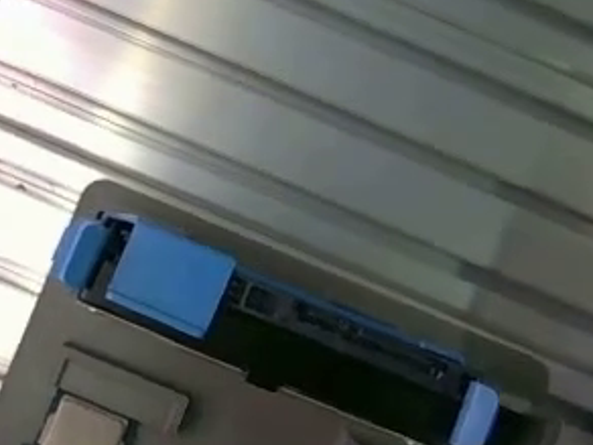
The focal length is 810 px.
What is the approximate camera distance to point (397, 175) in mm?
369

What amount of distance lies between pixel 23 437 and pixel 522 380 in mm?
216

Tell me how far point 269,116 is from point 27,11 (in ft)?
0.385

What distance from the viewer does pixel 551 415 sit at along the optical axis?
1.077 feet

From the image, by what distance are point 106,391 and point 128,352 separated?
0.061ft

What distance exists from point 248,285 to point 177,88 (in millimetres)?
177

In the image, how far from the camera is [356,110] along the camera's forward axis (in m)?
0.367

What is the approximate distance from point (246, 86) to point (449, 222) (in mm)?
108

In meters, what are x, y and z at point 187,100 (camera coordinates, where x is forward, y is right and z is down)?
(0.355, -0.048, -0.054)

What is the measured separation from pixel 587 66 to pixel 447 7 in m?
0.068

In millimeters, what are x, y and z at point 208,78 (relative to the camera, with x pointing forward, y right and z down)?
(357, -40, -64)

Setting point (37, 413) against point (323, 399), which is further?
point (37, 413)

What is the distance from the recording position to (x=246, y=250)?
35.1cm

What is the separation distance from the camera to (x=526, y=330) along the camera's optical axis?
0.376 m

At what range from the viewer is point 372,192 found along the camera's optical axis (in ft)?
1.204

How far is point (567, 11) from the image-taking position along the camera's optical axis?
0.384 metres

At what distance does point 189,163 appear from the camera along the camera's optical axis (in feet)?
1.163

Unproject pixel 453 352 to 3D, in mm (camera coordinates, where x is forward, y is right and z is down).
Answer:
(361, 66, 56)

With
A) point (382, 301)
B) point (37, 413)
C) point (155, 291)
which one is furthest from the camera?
point (382, 301)

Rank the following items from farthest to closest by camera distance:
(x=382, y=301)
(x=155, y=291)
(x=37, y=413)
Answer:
(x=382, y=301), (x=37, y=413), (x=155, y=291)

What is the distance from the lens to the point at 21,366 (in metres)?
0.330

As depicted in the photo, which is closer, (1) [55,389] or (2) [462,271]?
(1) [55,389]
